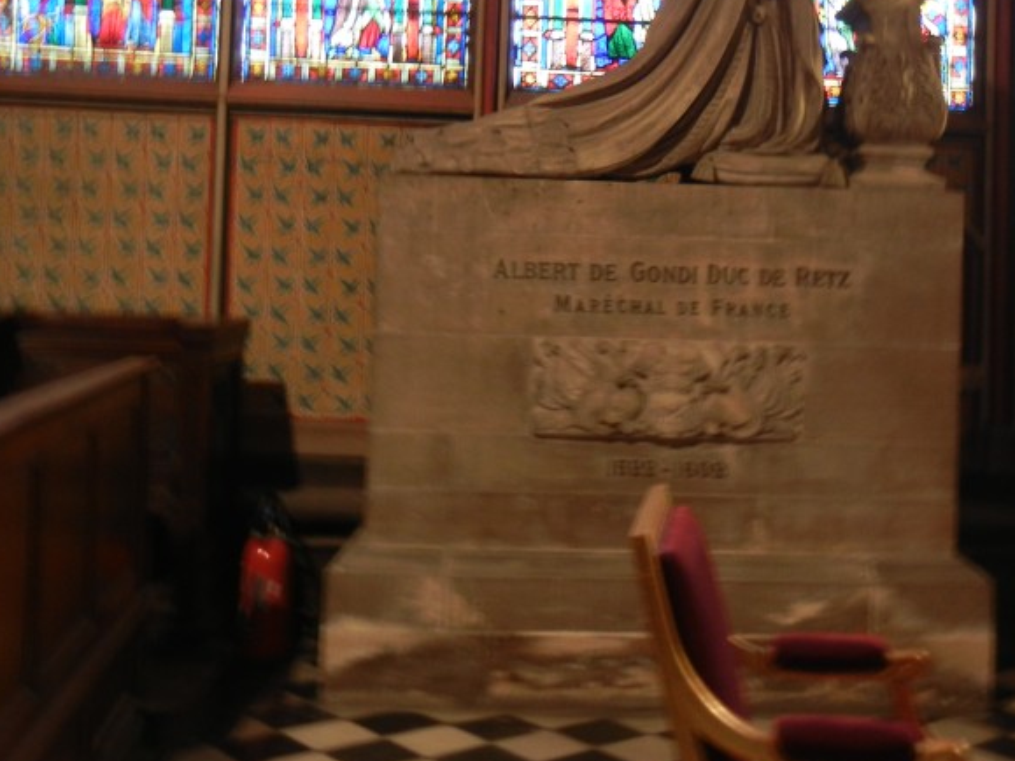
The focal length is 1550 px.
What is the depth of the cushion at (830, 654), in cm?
310.0
